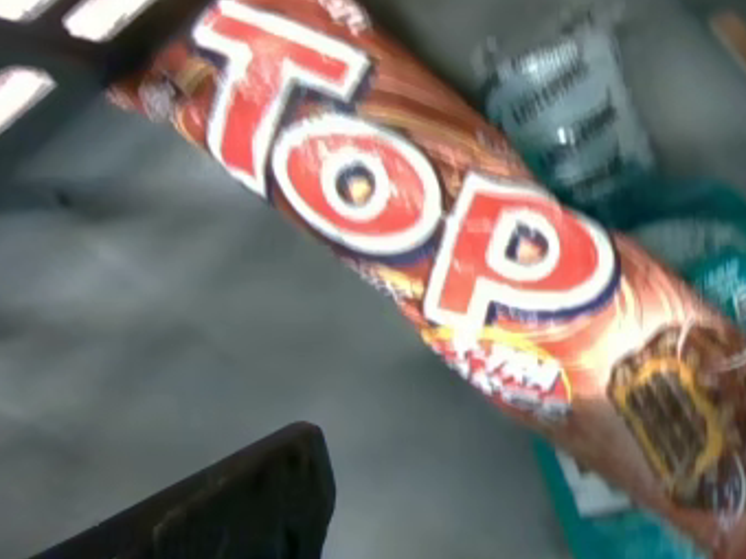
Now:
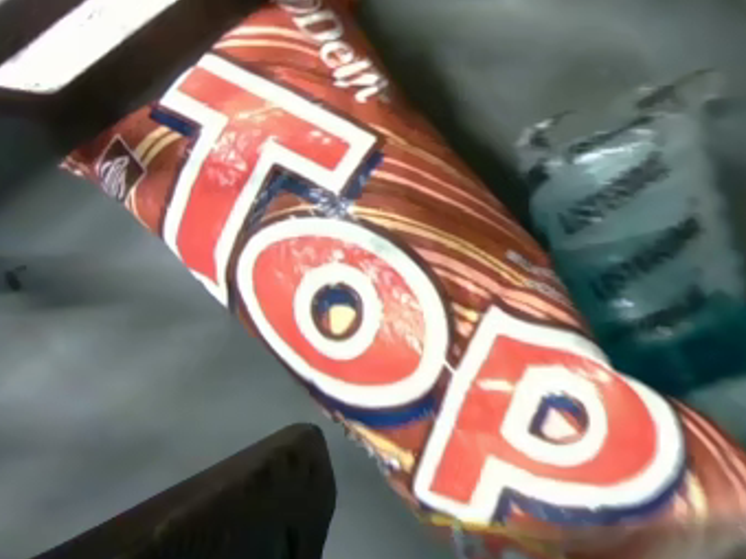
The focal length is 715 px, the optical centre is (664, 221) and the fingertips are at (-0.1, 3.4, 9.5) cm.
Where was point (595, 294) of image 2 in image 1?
[542, 167]
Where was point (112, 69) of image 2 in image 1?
[147, 19]
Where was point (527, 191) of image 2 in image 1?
[484, 96]
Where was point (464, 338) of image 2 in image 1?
[452, 196]
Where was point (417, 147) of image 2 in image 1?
[398, 66]
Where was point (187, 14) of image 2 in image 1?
out of view
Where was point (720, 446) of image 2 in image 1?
[642, 260]
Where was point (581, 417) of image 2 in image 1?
[542, 244]
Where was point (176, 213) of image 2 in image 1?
[218, 124]
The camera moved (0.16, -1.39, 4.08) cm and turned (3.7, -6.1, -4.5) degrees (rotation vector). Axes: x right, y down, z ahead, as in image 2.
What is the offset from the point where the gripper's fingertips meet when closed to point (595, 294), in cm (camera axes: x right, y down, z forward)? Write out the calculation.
Same point in image 1: (542, 167)
Lens distortion: small
Corrected for the turn = (542, 167) rotated by (-3.7, 6.1, 4.5) degrees = (622, 207)
Parallax in y = 207 - 294 = -87 px
Pixels from centre = 207 - 221 = -14 px
Depth = (focal length * move down - pixels from centre * move ahead) / parallax = (715 * (-1.39) - (-14) * 4.08) / (-87) = (-993.85 - (-57.12)) / (-87) = -936.73 / (-87) = 10.8 cm
Right of the camera = (x - centre x) * depth / focal length = (595 - 664) * 10.8 / 715 = -1.0 cm
Down from the camera = (y - centre y) * depth / focal length = (294 - 221) * 10.8 / 715 = 1.1 cm
From the fingertips = (right, down, depth) - fingertips = (-1.0, 1.1, 10.8) - (-0.1, 3.4, 9.5) = (-0.9, -2.3, 1.3) cm
Between the fingers? no
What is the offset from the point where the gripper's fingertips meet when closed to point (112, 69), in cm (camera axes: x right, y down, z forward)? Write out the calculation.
Same point in image 1: (147, 19)
Lens distortion: small
Corrected for the turn = (147, 19) rotated by (-3.7, 6.1, 4.5) degrees = (276, 46)
Parallax in x = 276 - 112 = 164 px
Pixels from centre = 276 - 664 = -388 px
Depth = (focal length * move right - pixels from centre * move ahead) / parallax = (715 * 0.16 - (-388) * 4.08) / 164 = (114.4 - (-1583.04)) / 164 = 1697.44 / 164 = 10.4 cm
Right of the camera = (x - centre x) * depth / focal length = (112 - 664) * 10.4 / 715 = -8.0 cm
Down from the camera = (y - centre y) * depth / focal length = (69 - 221) * 10.4 / 715 = -2.2 cm
From the fingertips = (right, down, depth) - fingertips = (-8.0, -2.2, 10.4) - (-0.1, 3.4, 9.5) = (-7.9, -5.6, 0.9) cm
Between the fingers? no
